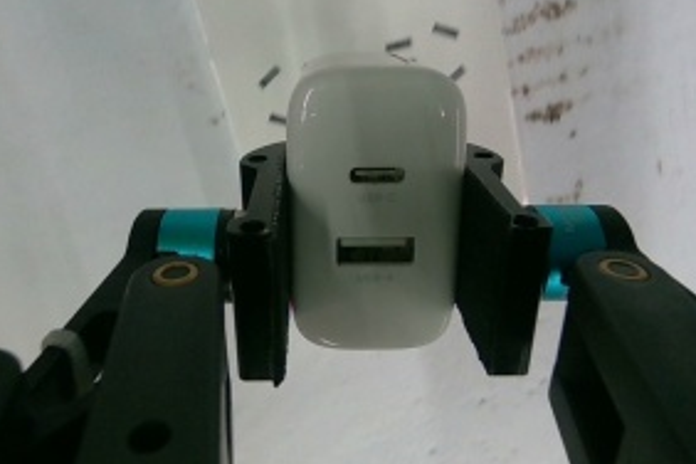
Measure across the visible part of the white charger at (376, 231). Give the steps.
Actual span ≈ 5.5 cm
Edges: (376, 62), (376, 349)
Apparent span = 349 - 62 = 287 px
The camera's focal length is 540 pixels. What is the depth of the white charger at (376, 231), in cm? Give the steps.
Distance = focal length * actual span / apparent span = 540 * 5.5 / 287 = 10.3 cm
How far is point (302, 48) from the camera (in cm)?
15.9
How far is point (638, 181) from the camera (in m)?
0.20
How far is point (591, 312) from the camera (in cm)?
6.8
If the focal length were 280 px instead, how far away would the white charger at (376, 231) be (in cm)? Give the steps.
Distance = focal length * actual span / apparent span = 280 * 5.5 / 287 = 5.4 cm
